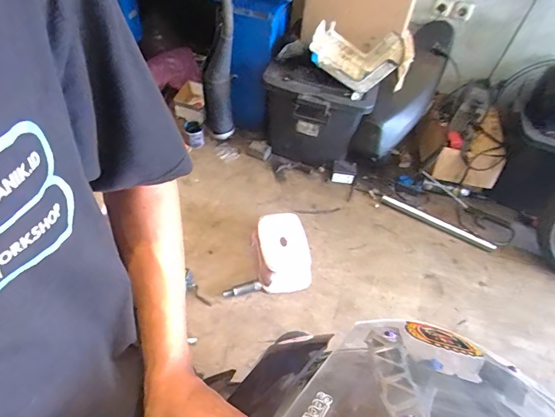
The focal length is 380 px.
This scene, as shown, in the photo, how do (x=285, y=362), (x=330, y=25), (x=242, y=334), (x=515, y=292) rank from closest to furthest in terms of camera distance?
(x=285, y=362) → (x=242, y=334) → (x=515, y=292) → (x=330, y=25)

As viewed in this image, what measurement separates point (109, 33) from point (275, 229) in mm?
1299

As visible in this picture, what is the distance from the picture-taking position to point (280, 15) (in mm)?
1690

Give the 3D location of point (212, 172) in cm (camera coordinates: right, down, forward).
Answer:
(-32.2, -18.1, 186.7)

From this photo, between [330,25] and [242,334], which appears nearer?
[242,334]

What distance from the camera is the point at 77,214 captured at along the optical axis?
0.228 meters

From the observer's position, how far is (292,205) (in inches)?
69.16

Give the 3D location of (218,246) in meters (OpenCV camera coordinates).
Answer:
(-0.257, 0.165, 1.644)

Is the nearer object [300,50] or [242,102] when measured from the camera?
[300,50]

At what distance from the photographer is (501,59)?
1.801 meters

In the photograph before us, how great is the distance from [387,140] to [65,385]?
69.10 inches

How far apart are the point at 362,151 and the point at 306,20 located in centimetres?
86.2

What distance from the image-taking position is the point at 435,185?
5.843ft

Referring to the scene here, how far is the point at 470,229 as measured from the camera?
168.1cm

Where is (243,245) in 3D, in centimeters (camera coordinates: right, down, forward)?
(-14.9, 16.2, 164.4)

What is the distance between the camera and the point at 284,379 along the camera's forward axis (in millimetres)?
483

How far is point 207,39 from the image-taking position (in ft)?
5.872

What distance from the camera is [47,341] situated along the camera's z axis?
0.754 ft

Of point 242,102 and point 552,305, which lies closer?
point 552,305

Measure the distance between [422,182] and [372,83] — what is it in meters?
0.556

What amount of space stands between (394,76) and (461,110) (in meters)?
0.331

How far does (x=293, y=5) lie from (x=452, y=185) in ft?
4.223

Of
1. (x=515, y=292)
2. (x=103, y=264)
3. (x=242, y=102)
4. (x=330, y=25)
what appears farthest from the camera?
(x=242, y=102)
